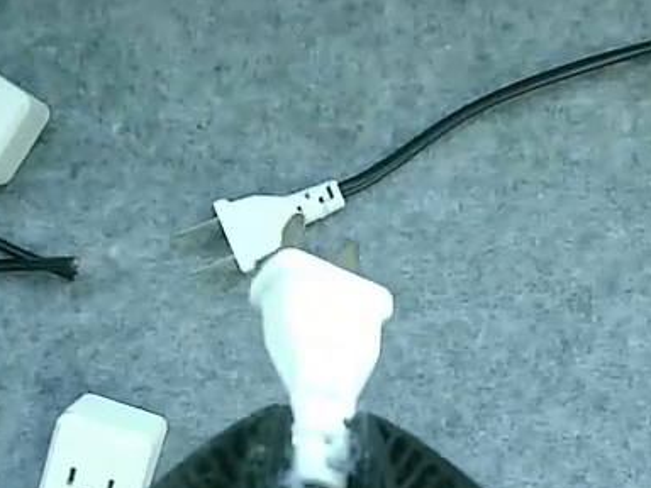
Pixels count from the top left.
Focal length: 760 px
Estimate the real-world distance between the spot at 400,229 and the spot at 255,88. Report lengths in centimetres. Looks like 6.2 cm.
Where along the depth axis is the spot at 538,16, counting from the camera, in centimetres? I'd estimate 23.9 cm.
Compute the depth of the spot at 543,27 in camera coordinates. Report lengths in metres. Roughly 0.239 m.
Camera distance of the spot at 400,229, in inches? Depth: 9.6 in.
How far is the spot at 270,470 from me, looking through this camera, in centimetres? The depth is 11.7 cm.
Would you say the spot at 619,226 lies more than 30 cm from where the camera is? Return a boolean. false
